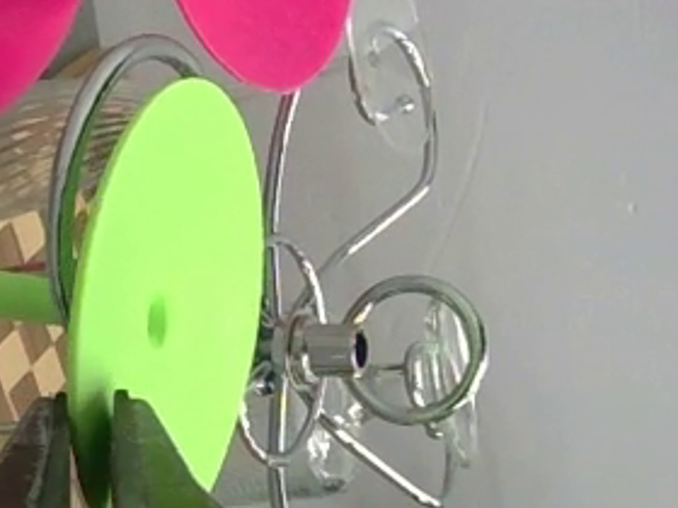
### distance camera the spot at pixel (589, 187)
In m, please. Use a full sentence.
The depth of the spot at pixel (589, 187) is 0.800 m.

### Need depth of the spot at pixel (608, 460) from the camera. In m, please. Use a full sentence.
The z-distance from the camera to the spot at pixel (608, 460) is 0.855 m.

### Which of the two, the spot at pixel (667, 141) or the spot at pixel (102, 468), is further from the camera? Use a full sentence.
When the spot at pixel (667, 141) and the spot at pixel (102, 468) are compared by camera distance, the farther is the spot at pixel (667, 141).

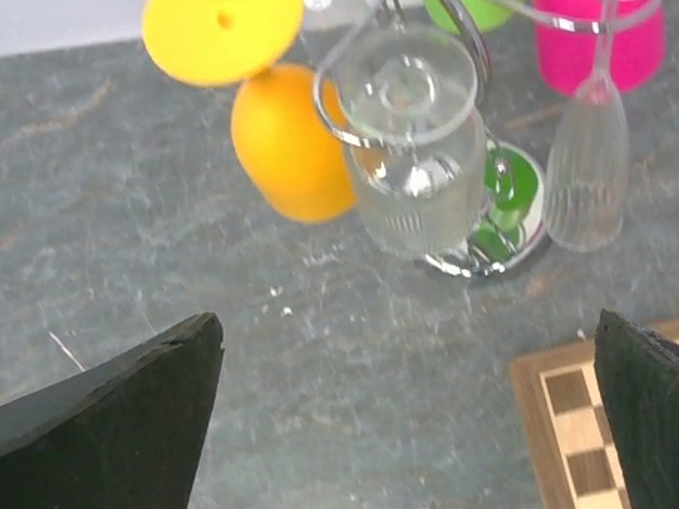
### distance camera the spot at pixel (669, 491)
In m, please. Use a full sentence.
The depth of the spot at pixel (669, 491) is 0.101 m.

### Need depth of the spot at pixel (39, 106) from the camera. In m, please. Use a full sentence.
The z-distance from the camera to the spot at pixel (39, 106) is 0.818 m.

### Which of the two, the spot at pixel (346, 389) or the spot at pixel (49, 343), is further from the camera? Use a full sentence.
When the spot at pixel (346, 389) and the spot at pixel (49, 343) are compared by camera distance, the farther is the spot at pixel (49, 343).

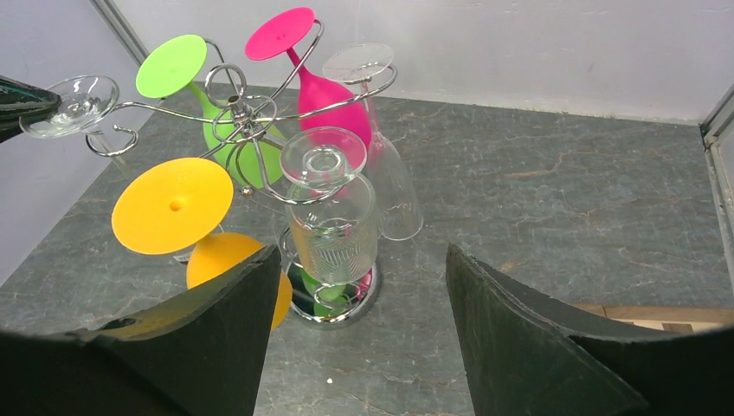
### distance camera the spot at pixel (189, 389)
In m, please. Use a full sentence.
The depth of the spot at pixel (189, 389) is 0.073 m.

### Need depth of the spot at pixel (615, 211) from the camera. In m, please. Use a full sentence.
The z-distance from the camera to the spot at pixel (615, 211) is 0.556 m.

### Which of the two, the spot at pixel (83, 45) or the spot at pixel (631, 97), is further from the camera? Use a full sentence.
When the spot at pixel (83, 45) and the spot at pixel (631, 97) are compared by camera distance, the farther is the spot at pixel (83, 45).

